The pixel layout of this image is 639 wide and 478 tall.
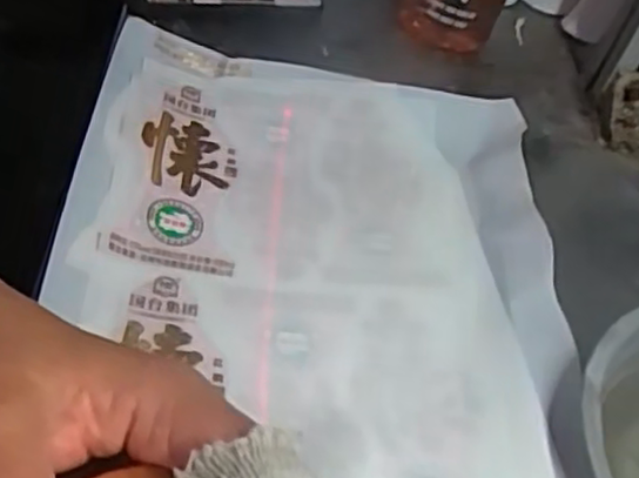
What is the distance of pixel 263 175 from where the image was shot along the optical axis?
1.765 feet

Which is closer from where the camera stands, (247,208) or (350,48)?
(247,208)

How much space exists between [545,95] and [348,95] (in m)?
0.189

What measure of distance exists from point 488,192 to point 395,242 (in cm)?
8.1

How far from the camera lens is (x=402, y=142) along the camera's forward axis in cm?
57.7

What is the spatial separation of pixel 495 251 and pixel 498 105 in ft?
0.450

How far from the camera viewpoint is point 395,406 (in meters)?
0.431

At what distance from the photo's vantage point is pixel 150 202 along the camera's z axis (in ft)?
1.583

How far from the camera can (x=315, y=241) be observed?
50.3cm

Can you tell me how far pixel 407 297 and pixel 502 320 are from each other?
5.7 cm

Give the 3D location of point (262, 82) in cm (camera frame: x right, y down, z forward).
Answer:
(-4.2, -11.5, 57.3)

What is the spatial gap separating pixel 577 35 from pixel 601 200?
17.9 centimetres

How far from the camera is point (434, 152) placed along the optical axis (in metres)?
0.574

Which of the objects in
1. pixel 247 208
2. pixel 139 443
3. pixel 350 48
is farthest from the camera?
pixel 350 48

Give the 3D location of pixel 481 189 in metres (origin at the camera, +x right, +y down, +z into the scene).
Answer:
(0.108, -0.034, 0.551)

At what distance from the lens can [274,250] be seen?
1.610 ft

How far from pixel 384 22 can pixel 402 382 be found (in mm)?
378

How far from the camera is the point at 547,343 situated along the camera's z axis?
463mm

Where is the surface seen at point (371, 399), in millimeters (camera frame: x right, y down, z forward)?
(26, 84, 432)

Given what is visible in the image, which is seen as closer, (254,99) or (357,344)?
(357,344)

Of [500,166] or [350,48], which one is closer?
[500,166]

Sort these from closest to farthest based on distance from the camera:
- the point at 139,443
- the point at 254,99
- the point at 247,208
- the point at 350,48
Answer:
the point at 139,443
the point at 247,208
the point at 254,99
the point at 350,48

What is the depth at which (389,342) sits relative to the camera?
1.507 ft
